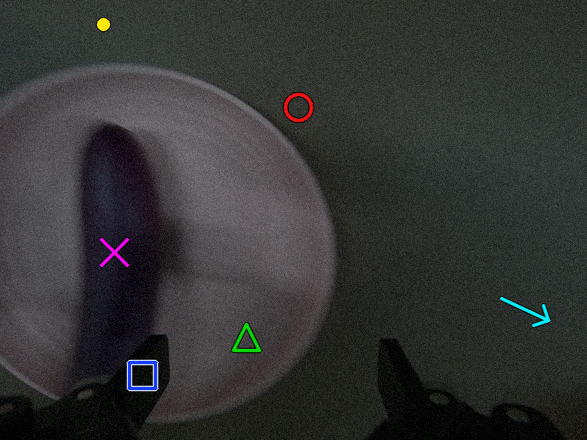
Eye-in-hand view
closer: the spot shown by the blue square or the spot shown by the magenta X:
The spot shown by the blue square.
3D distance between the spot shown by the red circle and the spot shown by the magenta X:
12.0 centimeters.
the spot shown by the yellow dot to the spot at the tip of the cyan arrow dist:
33.7 centimeters.
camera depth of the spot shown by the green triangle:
22.0 centimeters.
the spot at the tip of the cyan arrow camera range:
25.4 centimeters.
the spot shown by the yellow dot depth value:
18.0 centimeters.
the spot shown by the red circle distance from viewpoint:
19.9 centimeters.
